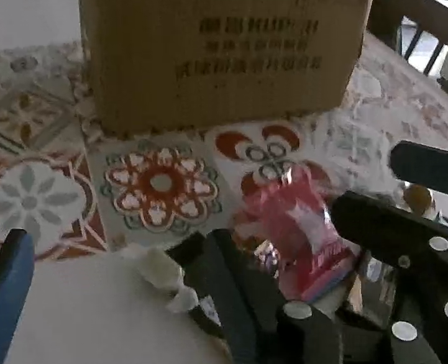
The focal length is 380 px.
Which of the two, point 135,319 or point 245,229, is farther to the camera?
point 245,229

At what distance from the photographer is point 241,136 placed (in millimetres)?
312

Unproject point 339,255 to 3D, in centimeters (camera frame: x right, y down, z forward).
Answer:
(7.4, 4.6, 22.9)

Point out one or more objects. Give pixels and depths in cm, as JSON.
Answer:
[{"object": "small pale wrapped sweet", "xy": [164, 270], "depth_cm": 19.9}]

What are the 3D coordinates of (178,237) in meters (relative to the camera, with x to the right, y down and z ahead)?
(-0.027, 0.034, 0.231)

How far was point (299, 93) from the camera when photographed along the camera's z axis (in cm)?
32.4

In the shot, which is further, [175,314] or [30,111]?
[30,111]

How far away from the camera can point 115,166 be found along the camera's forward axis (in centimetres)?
26.2

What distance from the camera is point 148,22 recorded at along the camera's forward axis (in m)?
0.223

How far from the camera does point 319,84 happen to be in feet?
1.064

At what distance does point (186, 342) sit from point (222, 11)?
202 mm

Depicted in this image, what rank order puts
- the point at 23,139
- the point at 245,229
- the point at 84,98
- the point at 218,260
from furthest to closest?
the point at 84,98
the point at 23,139
the point at 245,229
the point at 218,260

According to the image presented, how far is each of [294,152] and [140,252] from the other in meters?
0.153

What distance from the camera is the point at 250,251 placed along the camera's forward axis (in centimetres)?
21.4

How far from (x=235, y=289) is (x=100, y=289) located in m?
0.128

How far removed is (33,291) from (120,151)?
127 millimetres

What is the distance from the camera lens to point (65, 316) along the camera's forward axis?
0.179 m

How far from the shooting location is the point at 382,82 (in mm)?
435
